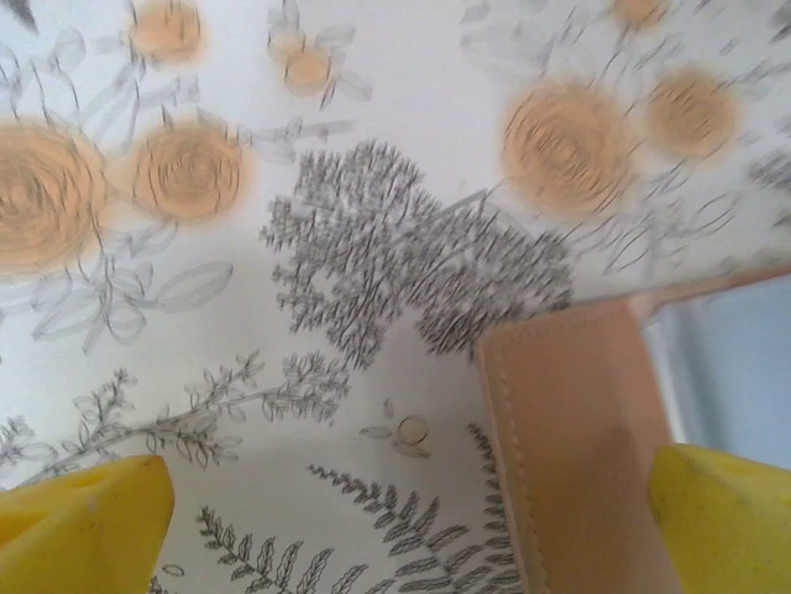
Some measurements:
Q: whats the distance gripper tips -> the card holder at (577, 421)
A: 4.9cm
